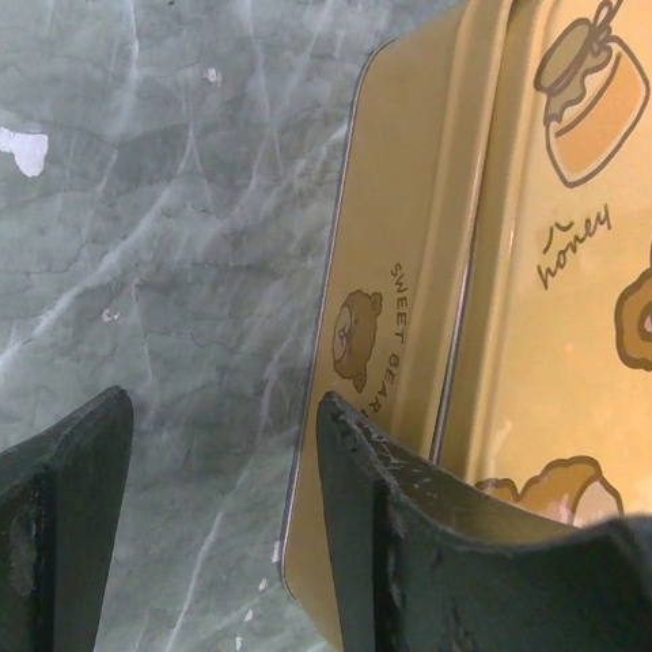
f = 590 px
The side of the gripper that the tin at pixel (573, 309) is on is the right.
